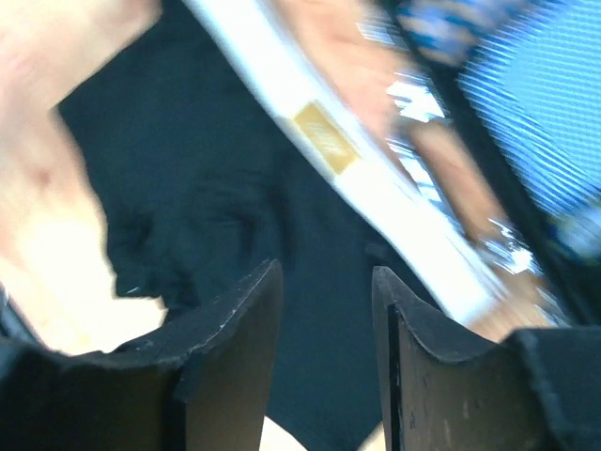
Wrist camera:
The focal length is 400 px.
Say whether the striped cloth at pixel (581,82) is left of the gripper.
Nope.

How much farther forward along the gripper's axis is the striped cloth at pixel (581,82) than the fingertips? Roughly is fine.
0.11 m.

